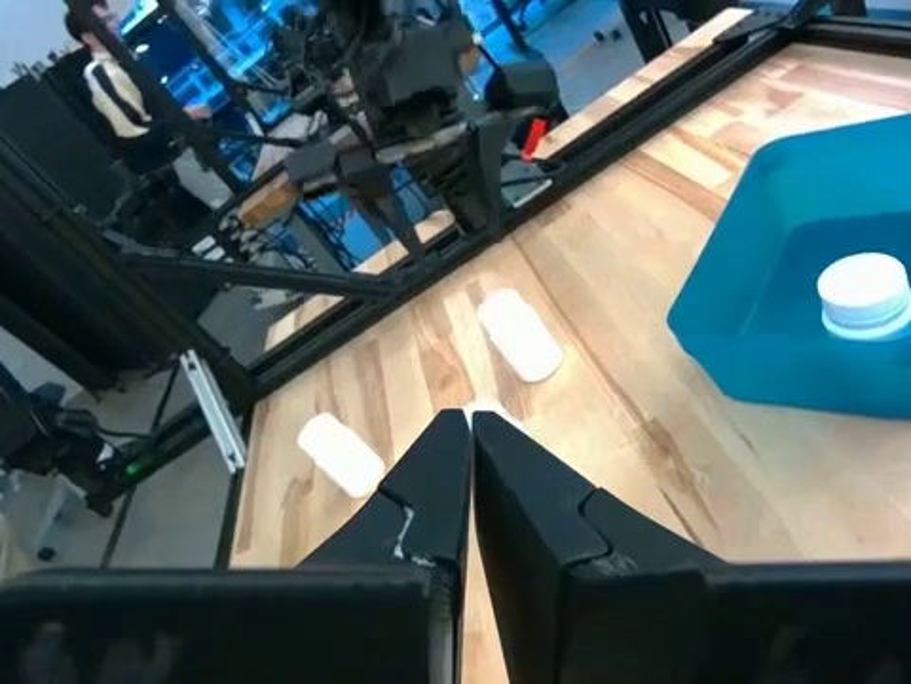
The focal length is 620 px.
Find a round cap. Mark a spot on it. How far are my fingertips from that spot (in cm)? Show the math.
Where the fingertips would meet: pixel (481, 443), depth: about 10.9 cm
Round cap: pixel (870, 303), depth: about 28.7 cm
Ahead = object depth - fingertip depth = 28.7 - 10.9 = 17.8 cm
Right of the fingertips: about 20.0 cm
Down from the fingertips: about -3.5 cm
Straight-line distance = sqrt(ahead^2 + right^2 + down^2) = sqrt(17.8^2 + 20.0^2 + (-3.5)^2) = 27.0 cm
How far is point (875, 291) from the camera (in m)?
0.29
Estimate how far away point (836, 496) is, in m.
0.30
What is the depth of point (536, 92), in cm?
39.5
